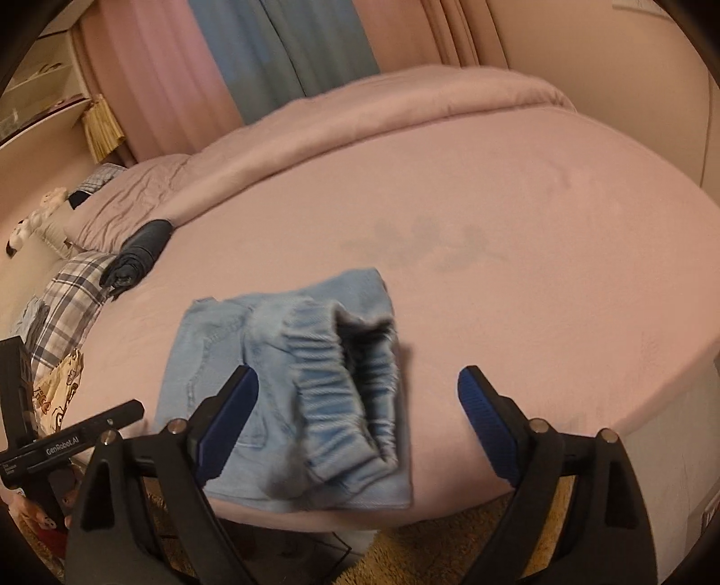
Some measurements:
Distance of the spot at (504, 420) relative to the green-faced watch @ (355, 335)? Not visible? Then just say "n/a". n/a
pants visible? yes
Depth of the spot at (356, 130) from the viewer? 57.2 cm
